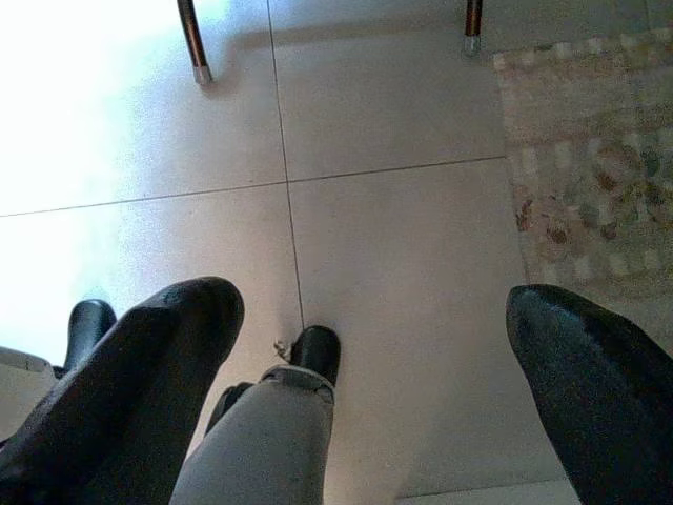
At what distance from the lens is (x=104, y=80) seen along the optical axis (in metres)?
0.689

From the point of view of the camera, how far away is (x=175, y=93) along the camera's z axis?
0.683m

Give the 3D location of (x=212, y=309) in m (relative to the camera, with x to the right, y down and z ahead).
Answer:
(-0.026, 0.013, 0.089)

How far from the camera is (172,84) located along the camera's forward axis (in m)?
0.684

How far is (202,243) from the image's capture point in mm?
666

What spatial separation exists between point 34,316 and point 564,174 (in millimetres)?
864

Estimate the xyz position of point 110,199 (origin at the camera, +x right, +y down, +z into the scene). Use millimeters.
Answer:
(-360, -77, 676)

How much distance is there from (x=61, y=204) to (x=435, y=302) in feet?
2.009

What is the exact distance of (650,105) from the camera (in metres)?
0.678

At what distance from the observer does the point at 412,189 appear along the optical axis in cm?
66.8

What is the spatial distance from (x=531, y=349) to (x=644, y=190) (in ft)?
2.415

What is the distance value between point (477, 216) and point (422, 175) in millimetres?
108

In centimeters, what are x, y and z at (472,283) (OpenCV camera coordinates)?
(21.0, 5.6, 66.0)

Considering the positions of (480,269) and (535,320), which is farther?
(480,269)

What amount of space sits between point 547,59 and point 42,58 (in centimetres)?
82.0

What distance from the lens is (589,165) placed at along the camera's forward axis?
67.4cm

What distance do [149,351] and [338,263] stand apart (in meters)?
0.594

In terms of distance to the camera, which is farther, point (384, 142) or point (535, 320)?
point (384, 142)

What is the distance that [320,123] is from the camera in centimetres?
67.4

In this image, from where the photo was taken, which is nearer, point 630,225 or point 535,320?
point 535,320

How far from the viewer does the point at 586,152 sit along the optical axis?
0.675 metres
